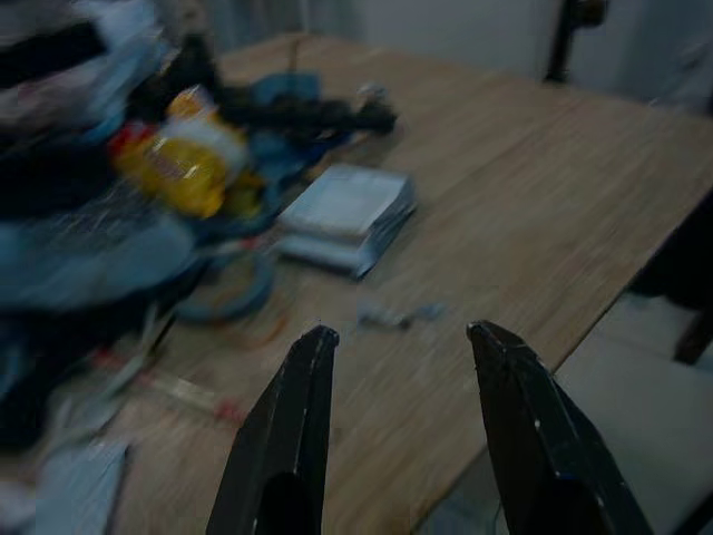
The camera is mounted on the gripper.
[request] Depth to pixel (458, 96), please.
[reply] 49.0 centimeters
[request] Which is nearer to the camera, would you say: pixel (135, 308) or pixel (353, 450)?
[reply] pixel (353, 450)
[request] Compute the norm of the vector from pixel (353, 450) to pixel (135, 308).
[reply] 15.2 centimeters
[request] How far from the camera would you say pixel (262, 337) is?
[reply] 25.4 centimeters
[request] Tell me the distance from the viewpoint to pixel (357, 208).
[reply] 30.2 centimeters
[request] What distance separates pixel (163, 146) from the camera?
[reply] 27.4 centimeters
